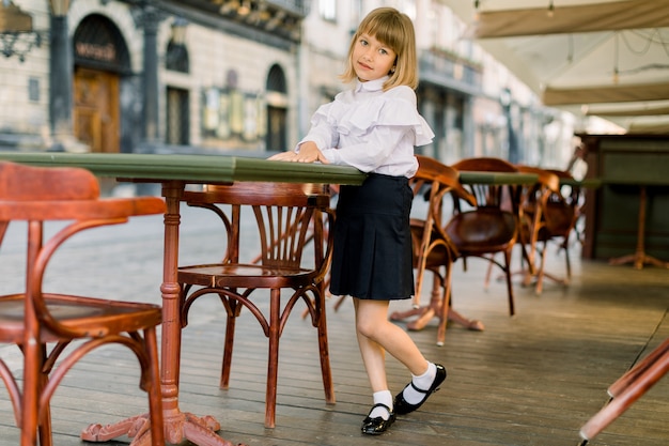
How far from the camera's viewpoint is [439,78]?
2773 centimetres

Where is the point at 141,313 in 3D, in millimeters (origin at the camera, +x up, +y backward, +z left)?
(-194, -1878, 412)

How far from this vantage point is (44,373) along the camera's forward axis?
6.68 feet

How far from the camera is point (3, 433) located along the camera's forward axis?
2.63 metres

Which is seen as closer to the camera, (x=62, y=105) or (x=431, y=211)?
(x=431, y=211)

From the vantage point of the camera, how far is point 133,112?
15.9m

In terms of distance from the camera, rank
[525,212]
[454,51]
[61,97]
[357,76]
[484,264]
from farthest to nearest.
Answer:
[454,51], [61,97], [484,264], [525,212], [357,76]

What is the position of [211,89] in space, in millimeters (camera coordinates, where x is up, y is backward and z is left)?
(2721, -17922, 2514)

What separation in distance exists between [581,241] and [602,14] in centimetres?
322

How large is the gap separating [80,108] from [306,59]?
774 cm

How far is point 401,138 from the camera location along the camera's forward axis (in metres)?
2.69

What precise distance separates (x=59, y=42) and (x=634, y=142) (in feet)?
29.8

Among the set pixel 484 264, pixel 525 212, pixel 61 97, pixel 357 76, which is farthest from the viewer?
pixel 61 97

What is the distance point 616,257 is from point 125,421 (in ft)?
22.6

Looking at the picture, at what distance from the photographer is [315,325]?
3.00 metres

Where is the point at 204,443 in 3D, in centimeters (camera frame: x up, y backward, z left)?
(-61, -246, 36)

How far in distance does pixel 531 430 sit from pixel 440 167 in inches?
58.1

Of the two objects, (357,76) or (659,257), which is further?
(659,257)

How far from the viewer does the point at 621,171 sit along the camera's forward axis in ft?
27.6

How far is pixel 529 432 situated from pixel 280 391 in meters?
0.94

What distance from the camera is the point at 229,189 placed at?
9.52ft

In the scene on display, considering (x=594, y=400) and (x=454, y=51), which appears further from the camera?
(x=454, y=51)

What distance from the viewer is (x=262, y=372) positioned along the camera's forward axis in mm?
3520
